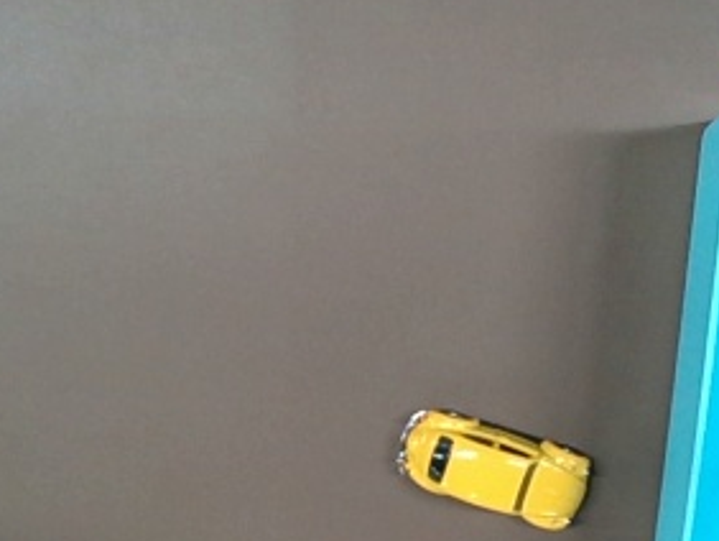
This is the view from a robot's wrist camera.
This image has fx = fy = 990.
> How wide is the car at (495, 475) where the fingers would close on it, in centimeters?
Somewhere near 4.7 cm.
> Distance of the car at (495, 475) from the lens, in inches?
21.6 in from the camera.
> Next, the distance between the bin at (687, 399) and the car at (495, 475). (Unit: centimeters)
About 11.5 cm, straight-line.
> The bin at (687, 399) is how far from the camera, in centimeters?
I'd estimate 49.8 cm.
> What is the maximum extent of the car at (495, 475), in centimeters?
It comes to about 10.9 cm.
